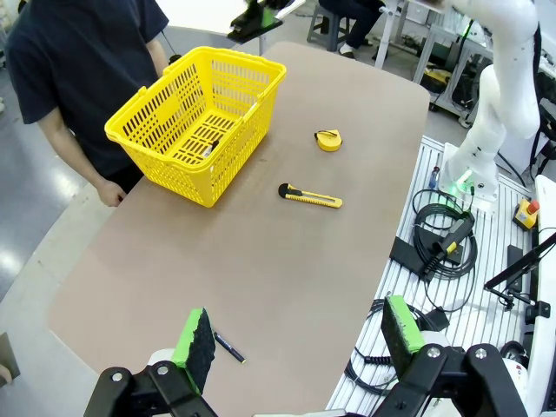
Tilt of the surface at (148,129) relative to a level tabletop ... 82°
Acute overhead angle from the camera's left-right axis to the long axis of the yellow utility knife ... 18°
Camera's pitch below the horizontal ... 58°
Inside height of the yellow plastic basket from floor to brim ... 18.3 centimeters
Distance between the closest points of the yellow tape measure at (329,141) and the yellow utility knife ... 13.5 centimeters
